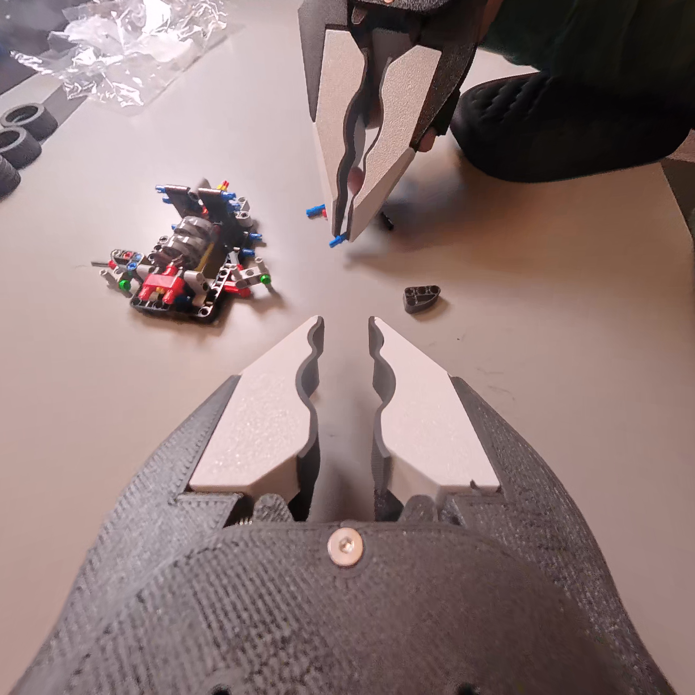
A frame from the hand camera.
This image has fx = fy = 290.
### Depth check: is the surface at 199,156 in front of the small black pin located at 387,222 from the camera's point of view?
no

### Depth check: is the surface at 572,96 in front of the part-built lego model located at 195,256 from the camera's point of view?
no

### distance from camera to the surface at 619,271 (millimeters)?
198 mm

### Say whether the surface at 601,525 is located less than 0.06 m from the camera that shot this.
no

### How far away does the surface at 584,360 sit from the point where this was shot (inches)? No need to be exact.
7 in

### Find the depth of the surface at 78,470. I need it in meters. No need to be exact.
0.16 m

